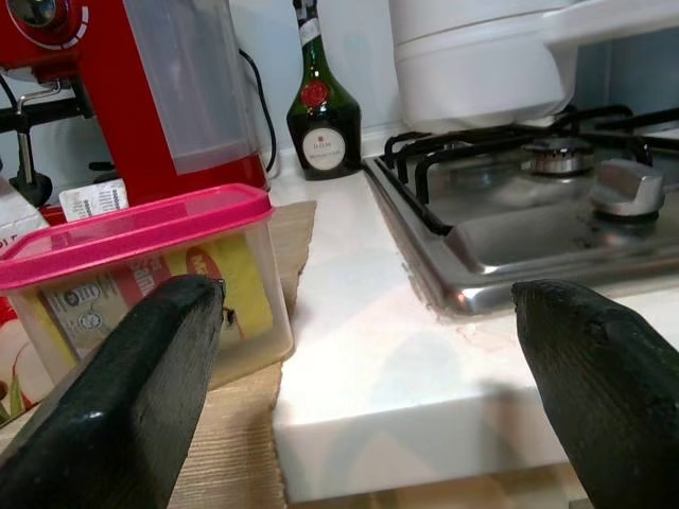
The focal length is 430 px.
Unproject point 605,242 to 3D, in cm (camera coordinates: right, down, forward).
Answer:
(12.3, -0.3, 19.7)

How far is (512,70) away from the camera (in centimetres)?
39.9

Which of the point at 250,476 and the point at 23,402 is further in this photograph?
the point at 23,402

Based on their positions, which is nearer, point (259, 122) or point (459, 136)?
point (459, 136)

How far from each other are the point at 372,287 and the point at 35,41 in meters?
0.42

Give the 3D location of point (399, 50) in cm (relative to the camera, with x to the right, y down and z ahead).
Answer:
(6.7, -21.5, 46.2)

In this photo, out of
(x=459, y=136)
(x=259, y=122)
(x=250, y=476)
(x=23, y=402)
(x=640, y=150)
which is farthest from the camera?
(x=259, y=122)

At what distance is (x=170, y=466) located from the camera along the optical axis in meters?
0.07

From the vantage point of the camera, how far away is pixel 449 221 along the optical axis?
11.21 inches

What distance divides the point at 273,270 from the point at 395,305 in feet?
0.21

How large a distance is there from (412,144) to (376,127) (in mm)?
236

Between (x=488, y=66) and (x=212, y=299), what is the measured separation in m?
0.40

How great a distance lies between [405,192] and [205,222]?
0.817ft

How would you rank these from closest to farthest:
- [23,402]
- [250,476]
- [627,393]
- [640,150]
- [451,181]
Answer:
[627,393] < [250,476] < [23,402] < [640,150] < [451,181]

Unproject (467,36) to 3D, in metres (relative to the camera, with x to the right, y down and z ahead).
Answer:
(0.121, -0.198, 0.399)

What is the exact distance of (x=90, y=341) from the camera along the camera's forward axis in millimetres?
155

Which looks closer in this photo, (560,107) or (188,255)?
(188,255)

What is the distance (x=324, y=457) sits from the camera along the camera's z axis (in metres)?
0.15

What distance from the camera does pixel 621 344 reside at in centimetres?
6.7

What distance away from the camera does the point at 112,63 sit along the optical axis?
0.42 meters

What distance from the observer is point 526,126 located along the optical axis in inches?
17.00

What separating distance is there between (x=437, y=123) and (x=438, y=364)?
34.6 cm

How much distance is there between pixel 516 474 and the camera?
6.03 inches
